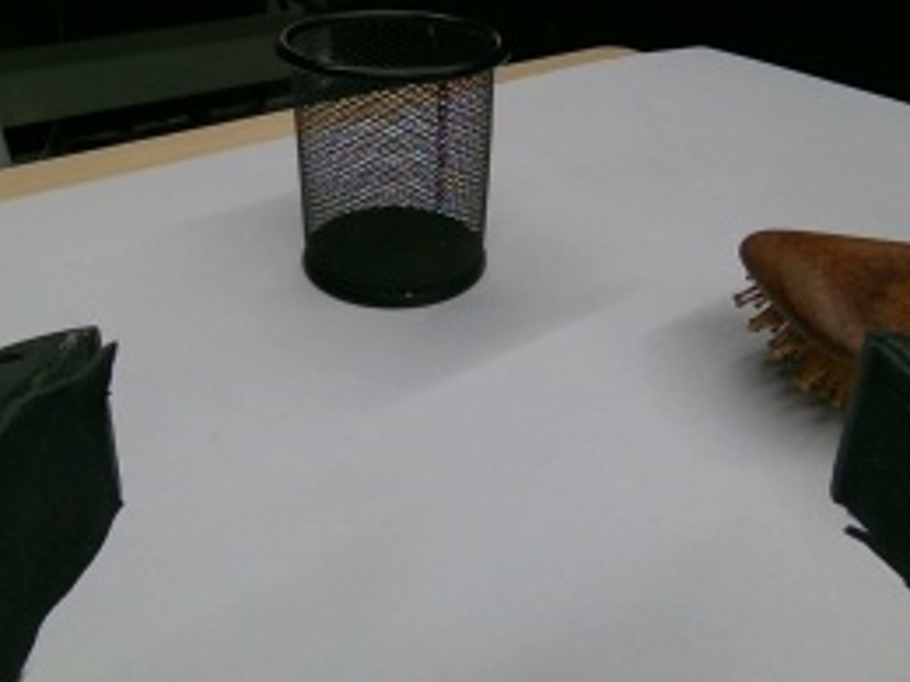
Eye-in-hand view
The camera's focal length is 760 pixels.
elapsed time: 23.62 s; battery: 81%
**Question:** What's the cup at column 390, row 155's width? Tell me briefly.
**Answer:** Roughly 74 mm.

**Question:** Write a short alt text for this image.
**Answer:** A black mesh holder and a wooden brush on a white surface, seen between two dark gripper fingers.

**Question:** What's the real length of the cup at column 390, row 155, longest dimension? Tell me briefly.
**Answer:** I'd put the cup at column 390, row 155 at 125 mm.

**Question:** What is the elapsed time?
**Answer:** The elapsed time is 23.62 s.

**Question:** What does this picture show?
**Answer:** An empty black mesh holder and a wooden brush sit on a white tabletop, with dark gripper fingers at the left and right edges.

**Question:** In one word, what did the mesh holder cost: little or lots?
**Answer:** Unknown

